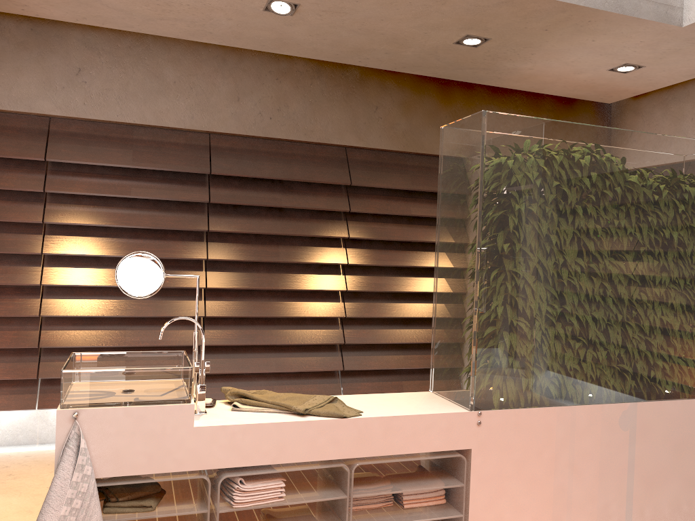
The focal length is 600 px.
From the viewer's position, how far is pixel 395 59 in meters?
3.93

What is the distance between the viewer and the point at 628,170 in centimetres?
263

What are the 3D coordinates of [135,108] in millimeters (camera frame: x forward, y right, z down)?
(3868, -1363, -975)

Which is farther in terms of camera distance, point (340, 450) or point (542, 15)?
point (542, 15)

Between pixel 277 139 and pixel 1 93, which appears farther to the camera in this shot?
pixel 277 139

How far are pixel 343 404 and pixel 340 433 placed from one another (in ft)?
0.50

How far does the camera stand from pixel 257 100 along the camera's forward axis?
13.5 ft

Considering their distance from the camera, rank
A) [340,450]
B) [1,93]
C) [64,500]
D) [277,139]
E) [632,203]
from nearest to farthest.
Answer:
1. [64,500]
2. [340,450]
3. [632,203]
4. [1,93]
5. [277,139]

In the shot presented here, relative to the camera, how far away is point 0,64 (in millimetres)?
3612

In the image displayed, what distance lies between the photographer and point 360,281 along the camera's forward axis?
436cm

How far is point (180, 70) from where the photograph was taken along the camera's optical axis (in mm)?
3954

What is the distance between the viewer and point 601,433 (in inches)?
103

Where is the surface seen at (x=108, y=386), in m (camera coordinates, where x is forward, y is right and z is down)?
(1.96, -0.78, 0.41)

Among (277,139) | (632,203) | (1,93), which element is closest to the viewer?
(632,203)

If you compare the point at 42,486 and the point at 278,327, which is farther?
the point at 278,327

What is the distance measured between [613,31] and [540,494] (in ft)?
8.09

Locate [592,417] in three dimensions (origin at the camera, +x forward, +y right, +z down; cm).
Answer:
(260, 106, 68)

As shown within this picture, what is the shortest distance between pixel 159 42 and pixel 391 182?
6.01 ft

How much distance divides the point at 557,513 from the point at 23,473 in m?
2.66

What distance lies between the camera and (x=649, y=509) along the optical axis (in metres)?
2.72

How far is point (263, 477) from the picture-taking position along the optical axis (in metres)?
2.21

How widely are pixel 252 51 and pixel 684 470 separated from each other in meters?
3.52

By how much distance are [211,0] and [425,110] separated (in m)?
1.94
